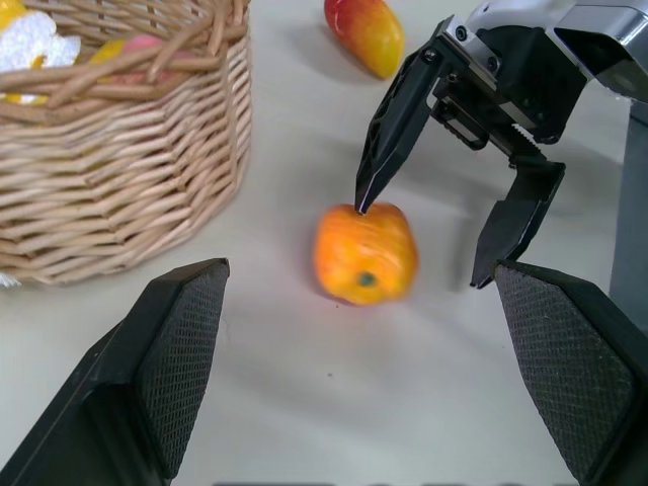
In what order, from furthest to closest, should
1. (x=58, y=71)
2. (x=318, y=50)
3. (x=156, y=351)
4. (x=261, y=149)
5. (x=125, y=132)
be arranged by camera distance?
(x=318, y=50) → (x=261, y=149) → (x=125, y=132) → (x=58, y=71) → (x=156, y=351)

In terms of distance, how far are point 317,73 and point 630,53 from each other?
0.769 ft

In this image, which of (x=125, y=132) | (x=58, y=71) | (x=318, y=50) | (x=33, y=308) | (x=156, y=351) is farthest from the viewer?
(x=318, y=50)

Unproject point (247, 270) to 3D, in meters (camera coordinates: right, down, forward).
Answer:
(-0.039, 0.014, 0.206)

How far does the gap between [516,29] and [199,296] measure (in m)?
0.172

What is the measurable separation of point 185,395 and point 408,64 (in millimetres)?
161

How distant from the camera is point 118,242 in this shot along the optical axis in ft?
0.592

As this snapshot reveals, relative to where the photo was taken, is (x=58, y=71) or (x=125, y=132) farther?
(x=125, y=132)

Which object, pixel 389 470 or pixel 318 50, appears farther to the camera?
pixel 318 50

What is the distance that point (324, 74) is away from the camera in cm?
33.1

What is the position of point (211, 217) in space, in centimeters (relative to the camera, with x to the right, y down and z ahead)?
(-6.2, -1.5, 21.9)

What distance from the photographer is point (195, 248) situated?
0.692 ft

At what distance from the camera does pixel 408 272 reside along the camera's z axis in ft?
0.620

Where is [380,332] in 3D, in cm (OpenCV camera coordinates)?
(2.7, 4.3, 19.3)

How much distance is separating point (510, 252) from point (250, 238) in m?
0.132

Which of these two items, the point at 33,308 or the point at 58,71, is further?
the point at 33,308

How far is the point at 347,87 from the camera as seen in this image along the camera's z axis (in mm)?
322

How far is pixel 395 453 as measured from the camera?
16.0 cm

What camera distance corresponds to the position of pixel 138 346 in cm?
6.2

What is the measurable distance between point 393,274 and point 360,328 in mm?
31

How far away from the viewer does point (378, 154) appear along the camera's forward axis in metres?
0.169

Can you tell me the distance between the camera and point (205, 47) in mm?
157

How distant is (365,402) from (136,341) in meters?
0.130
